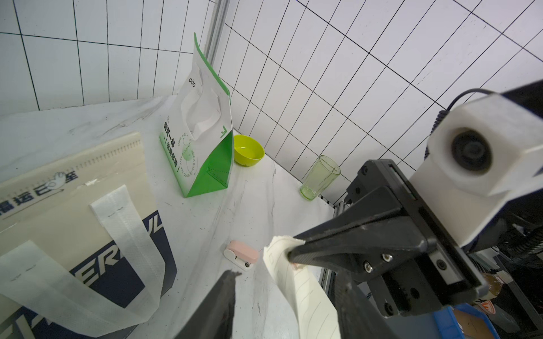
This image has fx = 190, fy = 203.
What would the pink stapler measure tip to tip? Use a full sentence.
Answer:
Physically, the pink stapler is about 0.06 m in length.
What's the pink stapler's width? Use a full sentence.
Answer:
Side to side, the width of the pink stapler is about 0.04 m.
